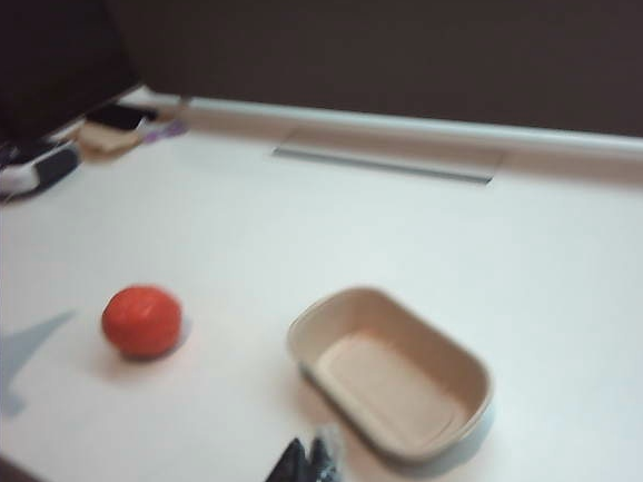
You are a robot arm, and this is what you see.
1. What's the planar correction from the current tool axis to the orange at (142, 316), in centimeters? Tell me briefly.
Move 20.7 centimeters left and 23.0 centimeters down.
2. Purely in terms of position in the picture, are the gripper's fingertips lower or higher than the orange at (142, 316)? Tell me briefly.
The gripper's fingertips are lower in the picture.
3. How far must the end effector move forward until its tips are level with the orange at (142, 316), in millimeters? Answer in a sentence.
The along-axis distance from the fingertips to the orange at (142, 316) works out to 321 millimeters.
